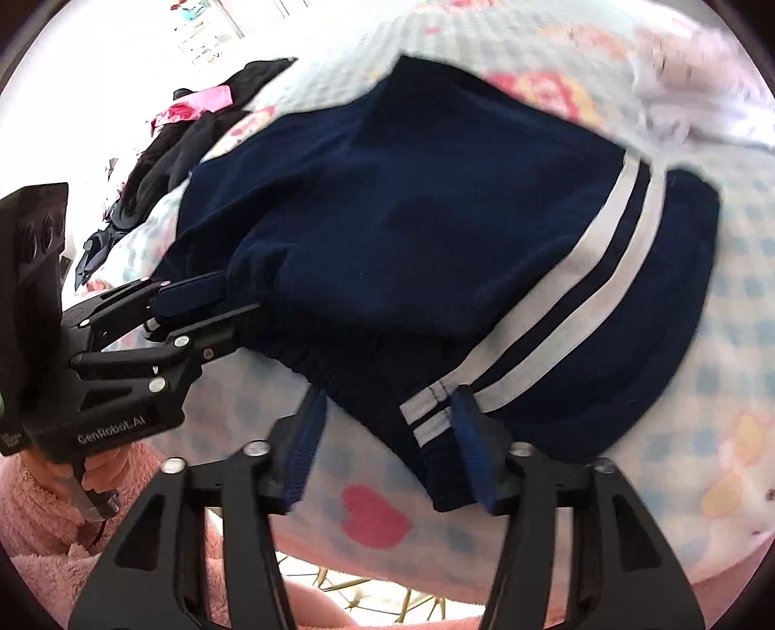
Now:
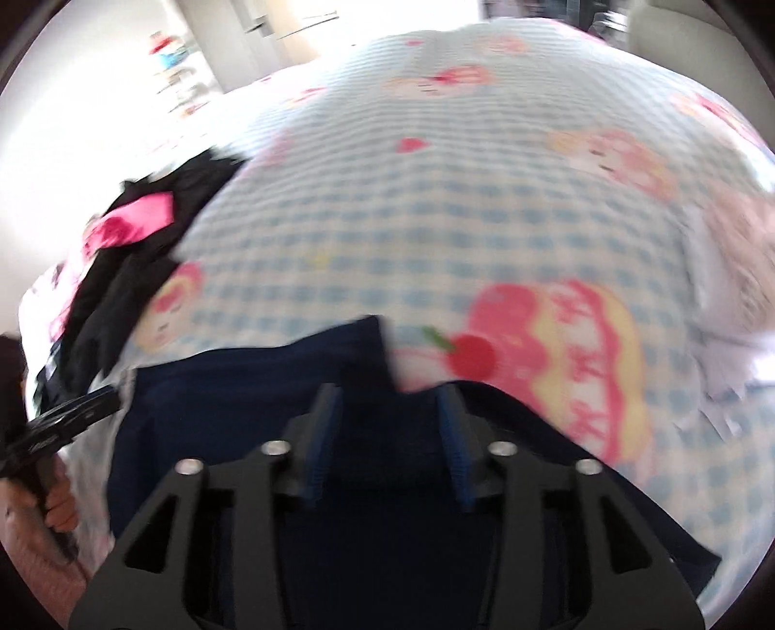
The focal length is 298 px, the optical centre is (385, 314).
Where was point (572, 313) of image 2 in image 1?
[539, 82]
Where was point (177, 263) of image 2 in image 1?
[249, 111]
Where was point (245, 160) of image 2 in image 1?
[297, 58]
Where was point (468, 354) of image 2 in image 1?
hidden
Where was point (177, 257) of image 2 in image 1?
[247, 110]
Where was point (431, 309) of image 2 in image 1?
hidden
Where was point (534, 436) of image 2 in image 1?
[515, 104]
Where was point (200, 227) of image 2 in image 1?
[266, 92]
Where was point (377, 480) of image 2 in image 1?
[419, 117]
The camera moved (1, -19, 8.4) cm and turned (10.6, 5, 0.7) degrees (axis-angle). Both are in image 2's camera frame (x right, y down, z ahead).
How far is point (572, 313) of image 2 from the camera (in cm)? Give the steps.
Match in image 1: (539, 82)
Lens distortion: too large to triangulate
Depth ≈ 16.2 cm
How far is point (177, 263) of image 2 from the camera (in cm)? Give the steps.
Match in image 1: (249, 111)
Lens distortion: too large to triangulate
Depth ≈ 31.0 cm
